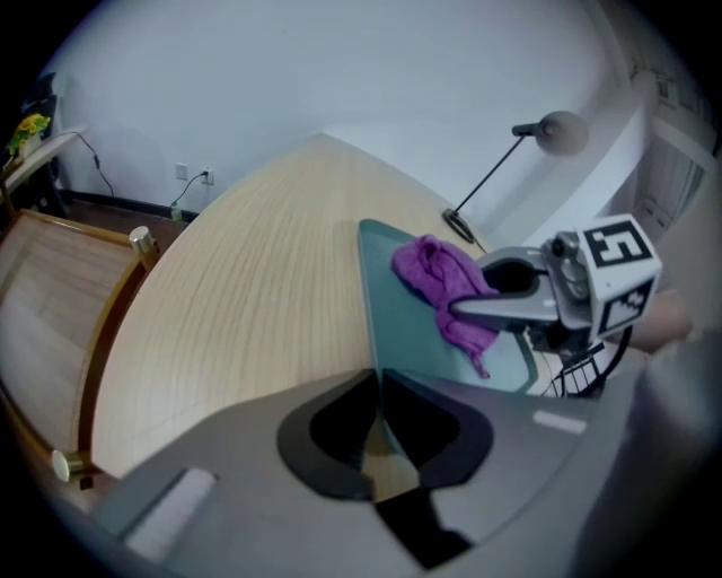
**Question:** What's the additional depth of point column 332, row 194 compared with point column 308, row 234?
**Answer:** Around 8 cm deeper.

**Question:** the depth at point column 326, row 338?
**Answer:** Close to 11 cm.

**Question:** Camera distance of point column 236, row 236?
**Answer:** Close to 12 cm.

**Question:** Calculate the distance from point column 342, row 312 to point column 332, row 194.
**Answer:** The distance is about 20 cm.

